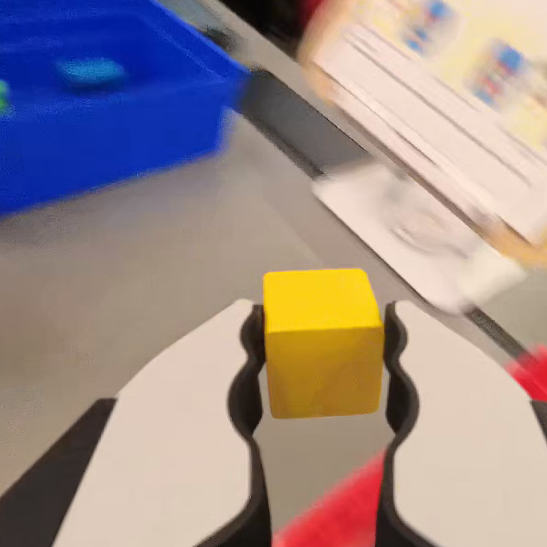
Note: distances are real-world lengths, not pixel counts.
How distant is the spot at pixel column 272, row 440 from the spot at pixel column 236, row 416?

The distance is about 305 millimeters.

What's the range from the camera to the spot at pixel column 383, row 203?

It's about 618 millimeters away.

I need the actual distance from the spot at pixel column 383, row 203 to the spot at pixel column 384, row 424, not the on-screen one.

It's about 304 millimeters.

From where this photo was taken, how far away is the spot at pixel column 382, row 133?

Roughly 467 millimeters.

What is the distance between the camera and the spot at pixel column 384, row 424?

It's roughly 400 millimeters from the lens.

